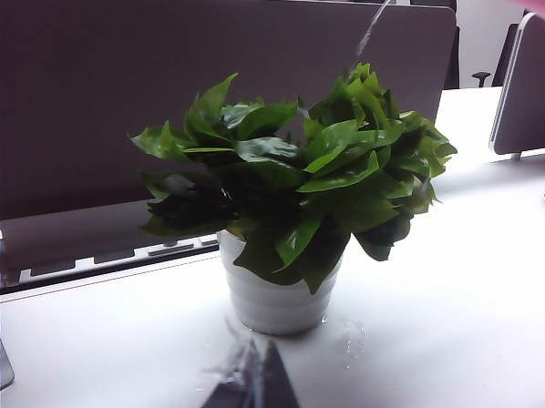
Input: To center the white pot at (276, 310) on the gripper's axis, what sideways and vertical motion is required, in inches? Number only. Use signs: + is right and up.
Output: (-0.7, -9.9)
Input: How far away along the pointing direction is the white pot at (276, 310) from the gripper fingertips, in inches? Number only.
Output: 10.5
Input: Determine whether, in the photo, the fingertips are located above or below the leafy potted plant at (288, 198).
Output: below
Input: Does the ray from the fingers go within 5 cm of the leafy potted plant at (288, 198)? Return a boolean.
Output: false
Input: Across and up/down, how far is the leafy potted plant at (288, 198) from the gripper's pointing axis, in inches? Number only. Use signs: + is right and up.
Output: (-0.1, -3.3)
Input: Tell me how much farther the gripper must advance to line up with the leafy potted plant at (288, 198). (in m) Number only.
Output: 0.214
